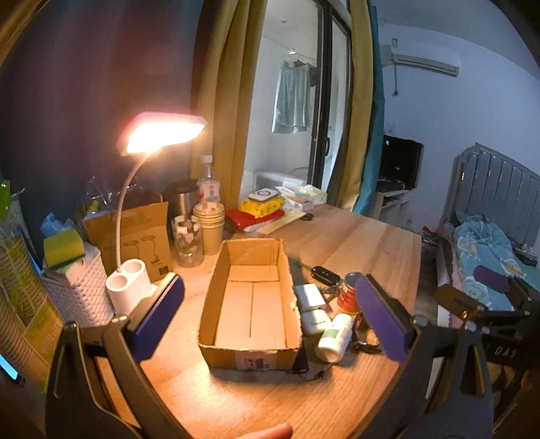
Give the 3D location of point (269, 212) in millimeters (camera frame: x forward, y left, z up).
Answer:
(643, -3, 18)

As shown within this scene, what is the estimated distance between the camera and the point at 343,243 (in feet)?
1.873

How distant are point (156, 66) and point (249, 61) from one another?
26.5 cm

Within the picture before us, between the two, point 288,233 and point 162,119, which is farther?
point 288,233

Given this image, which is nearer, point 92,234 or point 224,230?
point 92,234

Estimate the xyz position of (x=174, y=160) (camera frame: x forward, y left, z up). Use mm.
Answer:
(450, 225, 138)

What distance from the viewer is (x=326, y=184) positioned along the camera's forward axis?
1.405 m

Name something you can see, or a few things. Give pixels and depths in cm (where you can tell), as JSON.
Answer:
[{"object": "car key", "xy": [326, 274], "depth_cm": 41.8}, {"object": "white charger", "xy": [309, 295], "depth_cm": 34.2}, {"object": "glass jar", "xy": [187, 241]}, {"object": "sponge", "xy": [63, 248]}, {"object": "lit desk lamp", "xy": [162, 133], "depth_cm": 18.2}, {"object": "empty cardboard box", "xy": [251, 297], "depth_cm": 36.3}]

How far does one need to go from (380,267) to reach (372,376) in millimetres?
308

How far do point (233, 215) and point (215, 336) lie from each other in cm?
39.2

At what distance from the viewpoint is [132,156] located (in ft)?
1.147

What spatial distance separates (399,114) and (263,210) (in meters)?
2.055

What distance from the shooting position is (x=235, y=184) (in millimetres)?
643

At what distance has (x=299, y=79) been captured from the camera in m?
1.172

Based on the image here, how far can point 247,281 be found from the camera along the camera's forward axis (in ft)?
1.331

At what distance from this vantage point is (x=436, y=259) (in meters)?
1.554

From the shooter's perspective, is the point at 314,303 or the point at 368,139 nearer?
the point at 314,303

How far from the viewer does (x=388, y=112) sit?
1.730 m
